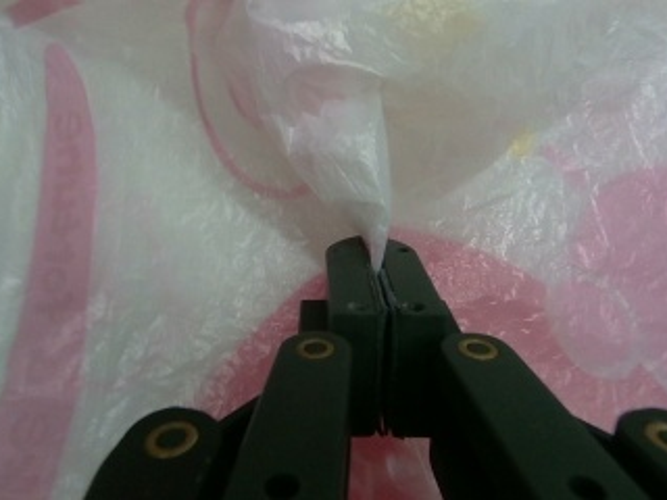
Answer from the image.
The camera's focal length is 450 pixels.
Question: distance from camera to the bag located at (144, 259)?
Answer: I'd estimate 12.7 centimetres.

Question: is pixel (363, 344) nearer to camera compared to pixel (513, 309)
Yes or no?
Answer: yes

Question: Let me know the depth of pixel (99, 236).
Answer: Looks like 13.0 centimetres.

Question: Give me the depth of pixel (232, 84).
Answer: Somewhere near 14.3 centimetres.

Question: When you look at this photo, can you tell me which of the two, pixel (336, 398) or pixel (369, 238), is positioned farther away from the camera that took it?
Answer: Pixel (369, 238) is deeper.

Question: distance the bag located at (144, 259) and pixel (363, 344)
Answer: They're about 7.6 centimetres apart.

